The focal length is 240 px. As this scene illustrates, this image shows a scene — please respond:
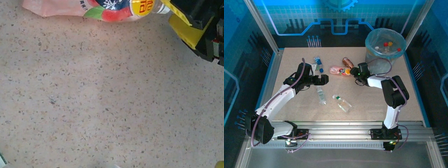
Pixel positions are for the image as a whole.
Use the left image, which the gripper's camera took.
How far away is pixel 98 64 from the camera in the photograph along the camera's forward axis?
32.4 cm

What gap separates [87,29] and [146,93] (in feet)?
0.405

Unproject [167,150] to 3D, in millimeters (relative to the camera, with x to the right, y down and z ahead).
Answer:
(77, 93, 345)

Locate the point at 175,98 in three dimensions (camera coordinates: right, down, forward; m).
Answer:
(0.096, 0.022, 0.375)

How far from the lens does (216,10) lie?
276 millimetres

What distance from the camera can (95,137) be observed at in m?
0.297

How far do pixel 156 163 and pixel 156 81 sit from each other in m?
0.115

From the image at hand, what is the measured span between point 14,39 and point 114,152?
18.4cm

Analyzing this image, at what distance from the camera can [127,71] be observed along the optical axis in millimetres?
344

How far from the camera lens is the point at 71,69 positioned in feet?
0.995

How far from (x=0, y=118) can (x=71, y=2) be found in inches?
6.08

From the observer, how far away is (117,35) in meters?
0.352

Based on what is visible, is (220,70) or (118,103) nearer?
(118,103)

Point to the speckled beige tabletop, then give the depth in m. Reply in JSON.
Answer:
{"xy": [76, 97], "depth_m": 0.297}

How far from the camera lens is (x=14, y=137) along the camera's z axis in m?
0.251

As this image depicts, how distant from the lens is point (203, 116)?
0.395 metres

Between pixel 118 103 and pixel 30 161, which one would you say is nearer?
pixel 30 161

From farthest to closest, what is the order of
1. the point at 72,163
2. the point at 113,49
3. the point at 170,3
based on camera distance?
the point at 113,49 → the point at 170,3 → the point at 72,163
